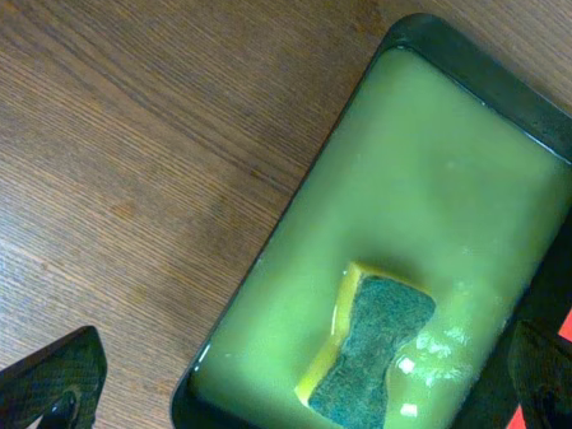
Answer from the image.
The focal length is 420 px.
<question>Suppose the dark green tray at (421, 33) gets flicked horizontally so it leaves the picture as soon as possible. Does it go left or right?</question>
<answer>right</answer>
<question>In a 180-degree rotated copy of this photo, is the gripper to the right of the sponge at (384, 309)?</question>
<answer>yes</answer>
